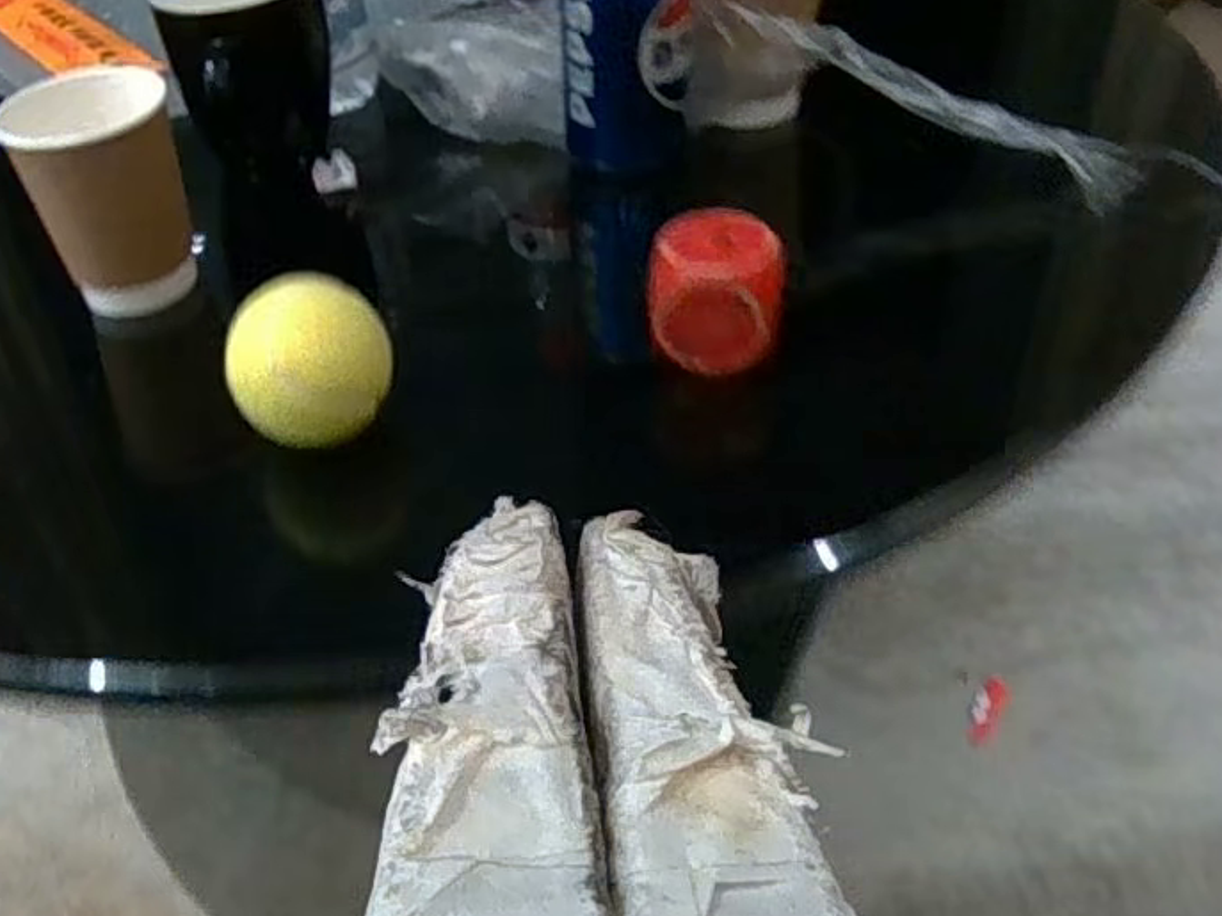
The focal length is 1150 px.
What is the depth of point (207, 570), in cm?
43.2
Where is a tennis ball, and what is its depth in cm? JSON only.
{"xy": [310, 351], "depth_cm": 43.3}
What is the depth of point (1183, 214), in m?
0.522
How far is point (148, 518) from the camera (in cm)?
45.6
